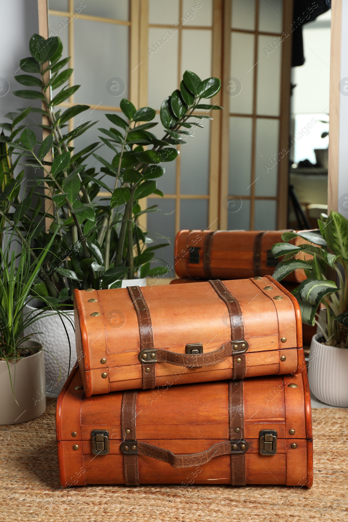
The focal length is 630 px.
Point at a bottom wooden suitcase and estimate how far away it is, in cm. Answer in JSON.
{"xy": [187, 432], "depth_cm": 102.8}
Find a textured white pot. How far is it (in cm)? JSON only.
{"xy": [54, 346], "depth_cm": 140.7}
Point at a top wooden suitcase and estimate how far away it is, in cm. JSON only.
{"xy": [185, 333], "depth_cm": 104.2}
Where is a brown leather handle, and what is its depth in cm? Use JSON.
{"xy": [184, 458], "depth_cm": 101.4}
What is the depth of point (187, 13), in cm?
152.0
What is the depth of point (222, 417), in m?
1.030
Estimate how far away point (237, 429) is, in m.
1.029
